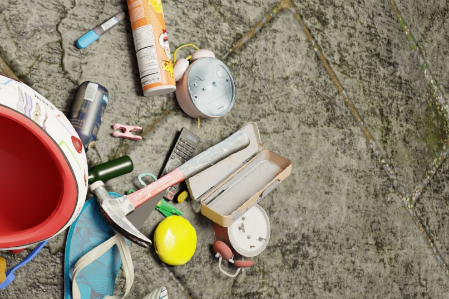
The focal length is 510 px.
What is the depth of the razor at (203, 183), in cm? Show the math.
Opposite edges: (187, 188), (225, 168)
True size parallel to the image plane ~ 8.5 cm
Apparent size = sqrt((225 - 187)**2 + (188 - 168)**2) = 43 px
Distance = focal length * true size / apparent size = 510 * 8.5 / 43 = 100.8 cm
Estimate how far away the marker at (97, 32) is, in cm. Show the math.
Opposite edges: (76, 46), (125, 13)
True size parallel to the image plane ~ 10.6 cm
Apparent size = sqrt((125 - 76)**2 + (46 - 13)**2) = 59 px
Distance = focal length * true size / apparent size = 510 * 10.6 / 59 = 91.6 cm
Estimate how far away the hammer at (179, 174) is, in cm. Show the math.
Opposite edges: (94, 196), (249, 139)
True size parallel to the image plane ~ 29.8 cm
Apparent size = sqrt((249 - 94)**2 + (196 - 139)**2) = 165 px
Distance = focal length * true size / apparent size = 510 * 29.8 / 165 = 92.1 cm
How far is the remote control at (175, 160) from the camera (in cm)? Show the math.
Opposite edges: (192, 132), (163, 196)
True size parallel to the image plane ~ 13.5 cm
Apparent size = sqrt((192 - 163)**2 + (196 - 132)**2) = 70 px
Distance = focal length * true size / apparent size = 510 * 13.5 / 70 = 98.4 cm
